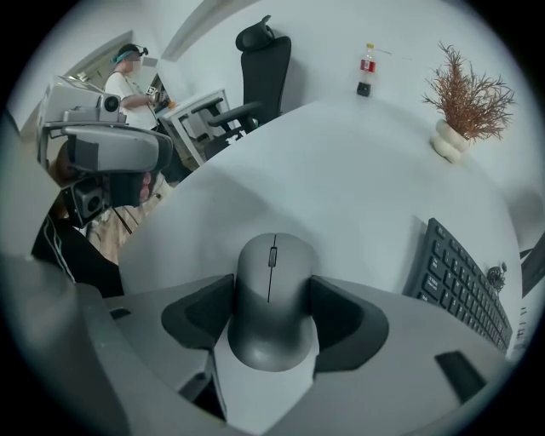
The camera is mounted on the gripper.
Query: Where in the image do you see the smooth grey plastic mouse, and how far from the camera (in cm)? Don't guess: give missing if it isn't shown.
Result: column 271, row 265, 9.4 centimetres
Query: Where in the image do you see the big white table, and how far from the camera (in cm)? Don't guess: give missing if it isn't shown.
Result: column 341, row 163, 16.8 centimetres
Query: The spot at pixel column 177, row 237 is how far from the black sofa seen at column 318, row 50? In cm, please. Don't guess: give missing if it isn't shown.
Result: missing
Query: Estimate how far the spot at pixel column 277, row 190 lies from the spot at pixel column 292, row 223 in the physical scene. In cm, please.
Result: 4.9 centimetres
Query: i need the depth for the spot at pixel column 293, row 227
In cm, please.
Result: 13.1 centimetres
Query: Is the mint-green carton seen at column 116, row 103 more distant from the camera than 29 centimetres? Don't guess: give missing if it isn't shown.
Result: missing
